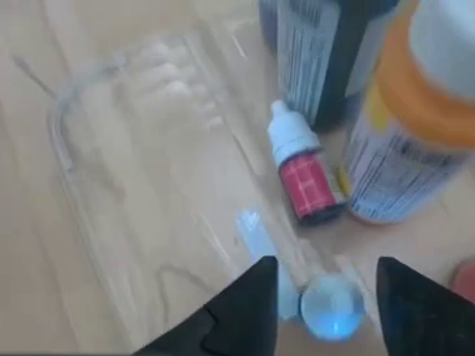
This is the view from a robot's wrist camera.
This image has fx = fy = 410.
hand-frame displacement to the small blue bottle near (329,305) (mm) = 1 right, 5 down and 0 back
